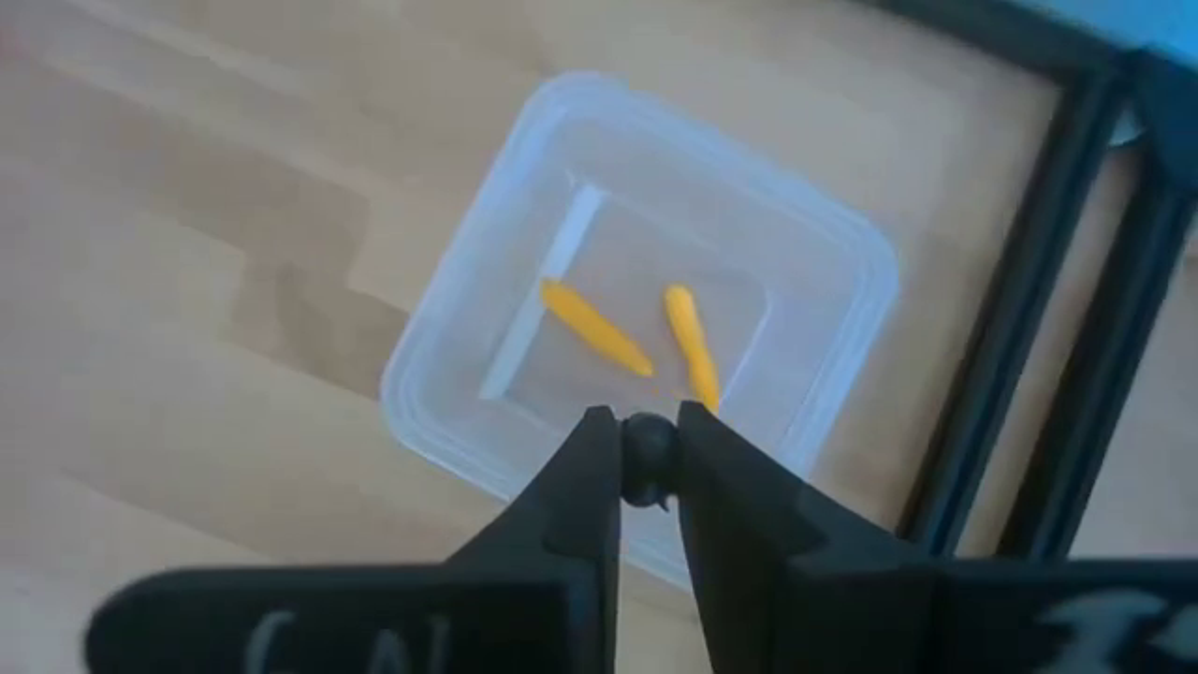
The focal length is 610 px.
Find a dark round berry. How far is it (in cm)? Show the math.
Pixel: (650, 461)
Opposite edges: (650, 414), (650, 506)
Span in the image = 506 - 414 = 92 px
Actual span ≈ 1.5 cm
Distance from the camera = focal length · actual span / span in the image = 610 · 1.5 / 92 = 9.9 cm
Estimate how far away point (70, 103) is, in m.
0.307
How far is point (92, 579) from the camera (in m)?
0.305
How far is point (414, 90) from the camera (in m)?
0.312
